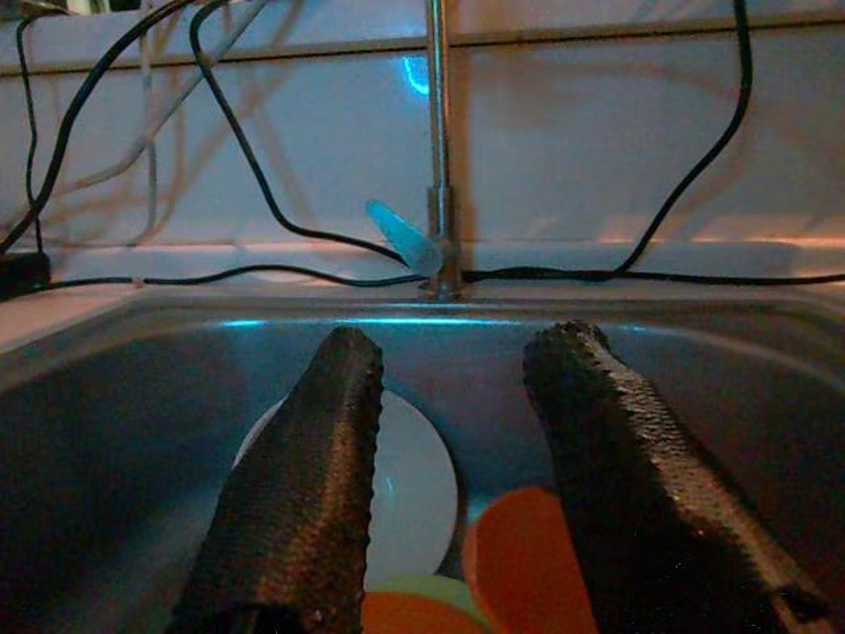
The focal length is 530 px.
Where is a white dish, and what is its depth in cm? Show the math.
Position in the image: (415, 485)
Edge pixels: (408, 573), (422, 414)
Apparent span = √((422 - 408)² + (573 - 414)²) = 160 px
Real span ≈ 11.1 cm
Depth = focal length · real span / apparent span = 530 · 11.1 / 160 = 36.8 cm
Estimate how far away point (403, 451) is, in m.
0.406
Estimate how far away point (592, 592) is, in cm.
7.3
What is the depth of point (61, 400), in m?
0.329
